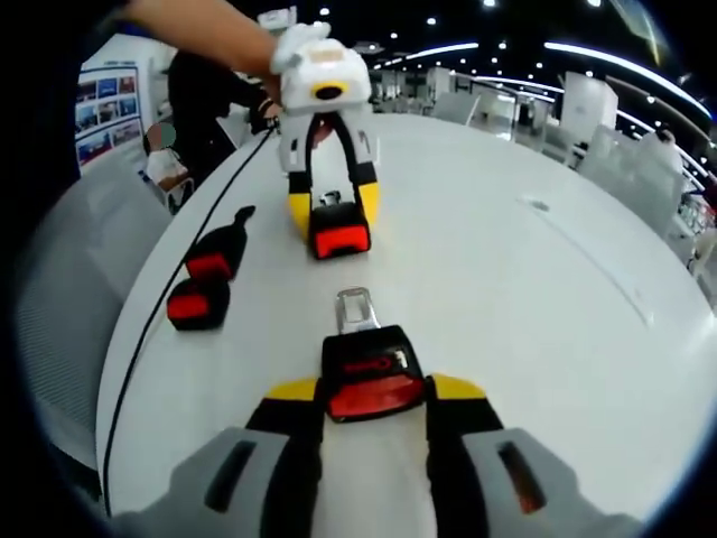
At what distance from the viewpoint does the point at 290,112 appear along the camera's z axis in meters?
0.167

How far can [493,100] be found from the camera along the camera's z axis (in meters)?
3.870

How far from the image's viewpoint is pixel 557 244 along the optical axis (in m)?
0.223

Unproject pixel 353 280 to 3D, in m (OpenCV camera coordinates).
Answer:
(-0.010, 0.004, 0.190)

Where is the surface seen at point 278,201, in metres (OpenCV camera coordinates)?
(-0.126, -0.107, 0.313)

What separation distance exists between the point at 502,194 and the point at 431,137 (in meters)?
0.459

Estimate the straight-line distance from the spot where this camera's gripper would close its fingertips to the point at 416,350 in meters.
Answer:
0.036

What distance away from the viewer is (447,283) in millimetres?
184

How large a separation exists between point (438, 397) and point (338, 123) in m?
0.232

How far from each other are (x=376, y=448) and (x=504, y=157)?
2.332 ft

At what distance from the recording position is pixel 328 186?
33.9 centimetres

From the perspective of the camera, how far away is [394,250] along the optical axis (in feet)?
0.713

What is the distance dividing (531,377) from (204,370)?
0.223 m

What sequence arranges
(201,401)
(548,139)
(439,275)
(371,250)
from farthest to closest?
(548,139)
(371,250)
(439,275)
(201,401)

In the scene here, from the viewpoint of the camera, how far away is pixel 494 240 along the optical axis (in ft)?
0.747

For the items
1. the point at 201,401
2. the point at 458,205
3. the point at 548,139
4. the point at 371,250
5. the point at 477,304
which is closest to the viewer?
the point at 201,401

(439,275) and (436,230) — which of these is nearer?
(439,275)

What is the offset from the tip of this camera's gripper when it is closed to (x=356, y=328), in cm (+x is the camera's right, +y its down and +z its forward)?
(-1.0, -2.7, 2.6)

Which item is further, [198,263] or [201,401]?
[198,263]

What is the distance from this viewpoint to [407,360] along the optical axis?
0.362ft

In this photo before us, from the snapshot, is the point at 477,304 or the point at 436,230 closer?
the point at 477,304

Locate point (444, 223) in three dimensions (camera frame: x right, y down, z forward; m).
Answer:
(0.087, -0.058, 0.251)

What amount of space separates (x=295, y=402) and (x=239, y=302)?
0.411ft

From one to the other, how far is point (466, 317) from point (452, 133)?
2.823ft

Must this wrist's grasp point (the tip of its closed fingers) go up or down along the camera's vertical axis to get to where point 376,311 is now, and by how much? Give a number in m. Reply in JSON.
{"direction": "up", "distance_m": 0.037}

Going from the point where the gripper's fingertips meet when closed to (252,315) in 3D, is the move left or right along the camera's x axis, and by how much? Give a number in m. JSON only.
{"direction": "left", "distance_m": 0.091}

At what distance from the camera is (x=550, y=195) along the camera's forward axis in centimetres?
34.3
